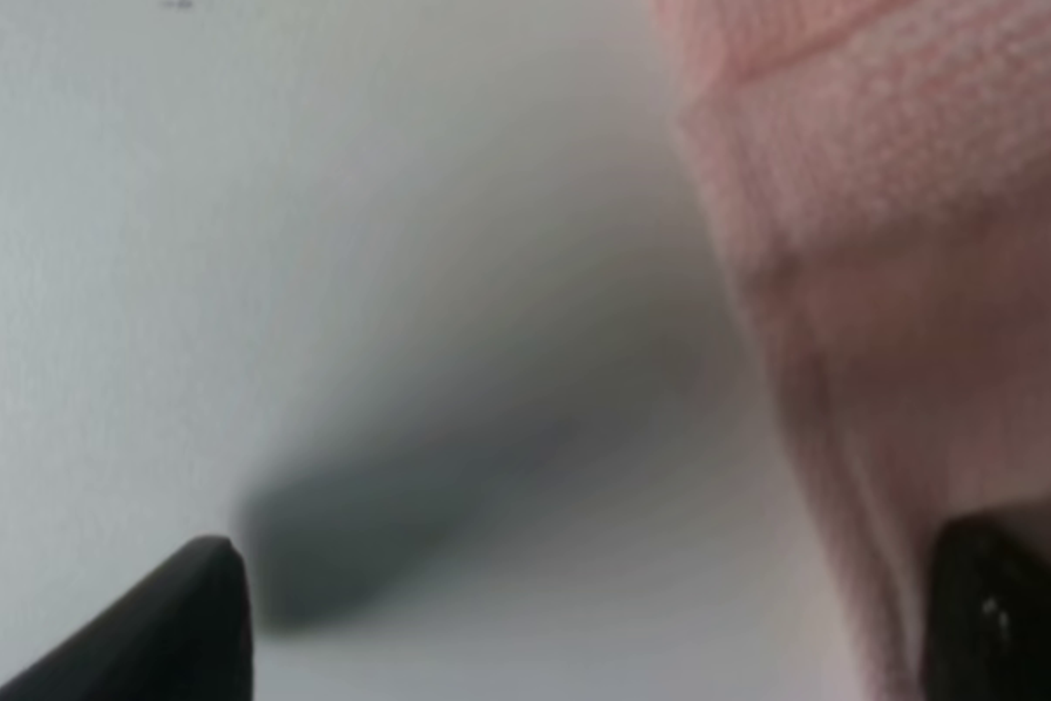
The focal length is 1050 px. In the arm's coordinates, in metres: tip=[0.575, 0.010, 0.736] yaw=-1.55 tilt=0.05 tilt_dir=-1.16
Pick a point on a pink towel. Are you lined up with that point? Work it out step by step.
Pink towel: pixel (903, 203)
Going straight down, the gripper lands at: (574, 562)
Gap right in the picture ≈ 0.033 m
Gap up in the picture ≈ 0.044 m
Picture right, in the arm's axes = (cos(yaw), sin(yaw)) = (cos(-1.55), sin(-1.55)) = (0.021, -1.000)
Picture up, in the arm's axes = (-sin(yaw), cos(yaw)) = (1.000, 0.021)
Move = gap right × picture right + gap up × picture up = 0.033 × (0.021, -1.000) + 0.044 × (1.000, 0.021) = (0.045, -0.032) m
New position = tip + move = (0.575, 0.010) + (0.045, -0.032) = (0.620, -0.022) m
Distance to move = √(0.045² + (-0.032)²) = 0.055 m
Lined up (within 0.02 m)? 0.055 ≥ 0.02, so no
